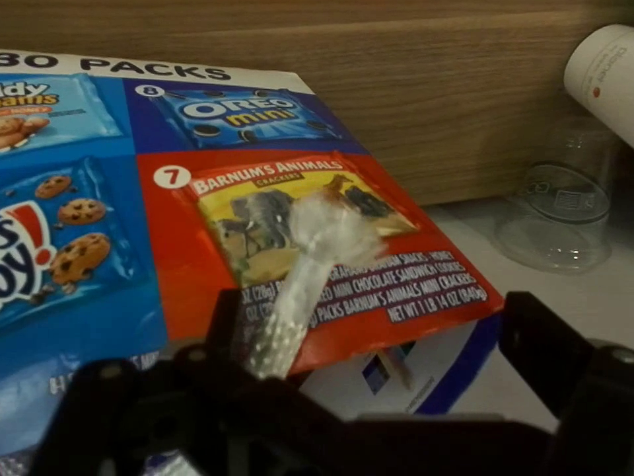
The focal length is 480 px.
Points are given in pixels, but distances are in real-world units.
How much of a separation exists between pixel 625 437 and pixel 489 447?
2.2 cm

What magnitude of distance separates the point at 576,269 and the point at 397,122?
0.681 ft

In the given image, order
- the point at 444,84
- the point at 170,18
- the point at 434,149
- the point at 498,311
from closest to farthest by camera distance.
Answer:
the point at 498,311, the point at 170,18, the point at 444,84, the point at 434,149

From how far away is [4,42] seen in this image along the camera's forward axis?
282 mm

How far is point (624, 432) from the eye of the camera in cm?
8.7

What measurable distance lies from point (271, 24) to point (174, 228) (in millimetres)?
198

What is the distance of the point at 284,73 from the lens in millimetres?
334

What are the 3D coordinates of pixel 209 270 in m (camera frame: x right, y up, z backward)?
(-0.039, -0.012, -0.172)

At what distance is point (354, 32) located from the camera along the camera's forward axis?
0.343 m

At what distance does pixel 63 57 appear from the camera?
0.887 ft

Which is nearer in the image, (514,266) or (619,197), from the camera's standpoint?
(514,266)

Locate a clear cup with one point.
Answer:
[558,211]

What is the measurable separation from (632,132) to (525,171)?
0.380ft

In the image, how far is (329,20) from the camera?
0.333 metres

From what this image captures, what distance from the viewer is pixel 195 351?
4.48 inches

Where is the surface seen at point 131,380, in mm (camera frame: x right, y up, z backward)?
(-40, -31, -102)

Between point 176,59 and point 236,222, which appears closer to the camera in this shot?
point 236,222

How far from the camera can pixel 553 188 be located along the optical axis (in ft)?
1.471
